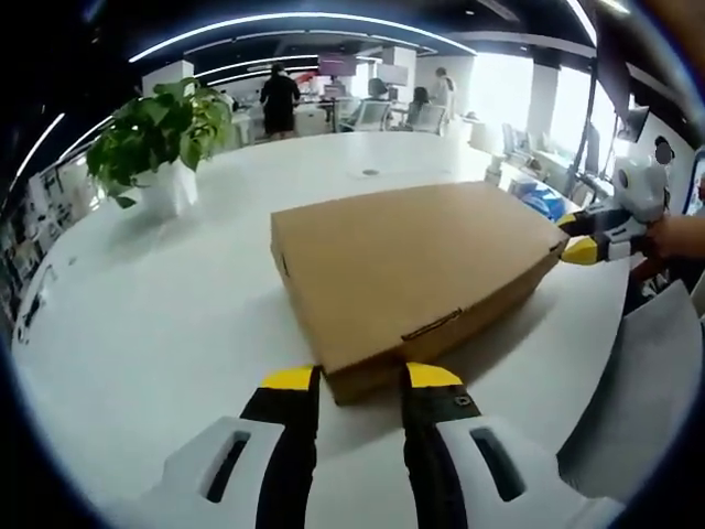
more distant of the white table at pixel (164, 320) / the surface at (228, 153):
surface at (228, 153)
more distant of the surface at (456, 76) / the flat brown cardboard shoe box at pixel (419, 259):
surface at (456, 76)
more distant of the surface at (356, 265) / the surface at (472, 76):
surface at (472, 76)
more distant of the surface at (527, 381) / the surface at (542, 332):
surface at (542, 332)
point-to-point distance the flat brown cardboard shoe box at pixel (419, 259)–the white table at pixel (164, 320) (meters):
0.29
the surface at (342, 244) depth value (meters):
0.15
